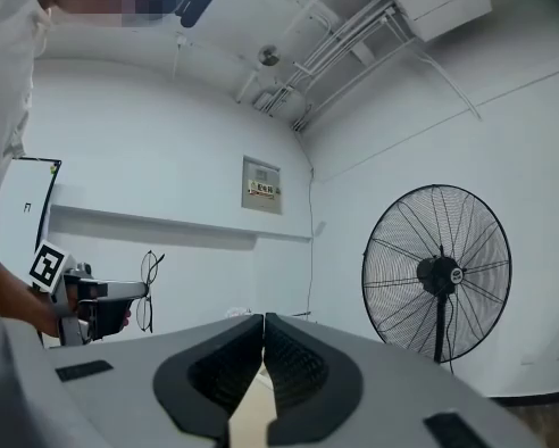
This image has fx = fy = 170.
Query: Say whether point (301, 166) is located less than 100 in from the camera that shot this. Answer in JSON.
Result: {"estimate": true}
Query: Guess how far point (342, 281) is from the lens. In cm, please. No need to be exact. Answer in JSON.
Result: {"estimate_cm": 170}
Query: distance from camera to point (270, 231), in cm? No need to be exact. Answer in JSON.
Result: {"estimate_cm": 163}
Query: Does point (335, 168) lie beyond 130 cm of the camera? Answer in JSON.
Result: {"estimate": true}
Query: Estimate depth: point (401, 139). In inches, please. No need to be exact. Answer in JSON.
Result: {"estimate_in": 53}
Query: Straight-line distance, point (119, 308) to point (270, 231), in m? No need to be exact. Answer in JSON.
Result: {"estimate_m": 1.46}
